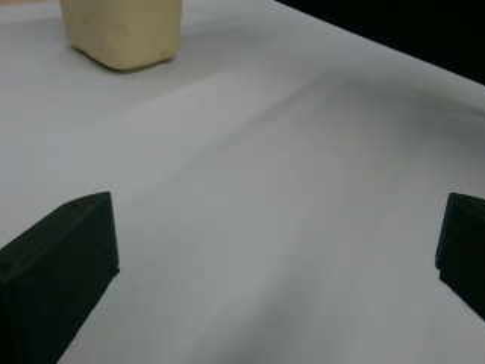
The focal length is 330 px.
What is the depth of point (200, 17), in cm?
44.4
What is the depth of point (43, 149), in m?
0.203
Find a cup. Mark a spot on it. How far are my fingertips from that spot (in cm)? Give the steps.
Where the fingertips would meet: pixel (276, 201), depth ≈ 11.2 cm
Cup: pixel (125, 29), depth ≈ 25.9 cm
Ahead = object depth - fingertip depth = 25.9 - 11.2 = 14.7 cm
Right of the fingertips ≈ -10.6 cm
Down from the fingertips ≈ -12.7 cm
Distance = sqrt(ahead^2 + right^2 + down^2) = sqrt(14.7^2 + (-10.6)^2 + (-12.7)^2) = 22.1 cm
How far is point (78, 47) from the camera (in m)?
0.293
